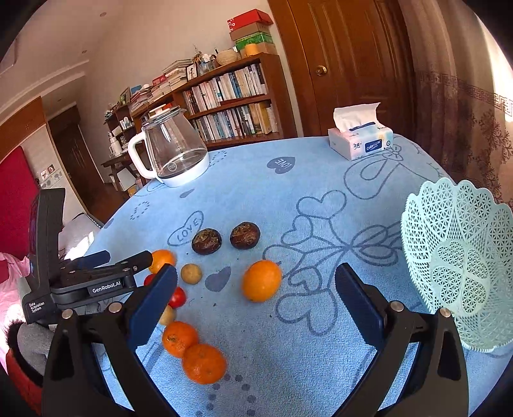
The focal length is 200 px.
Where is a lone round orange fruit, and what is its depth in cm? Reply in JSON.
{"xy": [261, 280], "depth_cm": 17.9}
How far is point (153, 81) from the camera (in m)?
1.284
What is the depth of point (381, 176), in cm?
28.7
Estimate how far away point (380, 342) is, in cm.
5.2
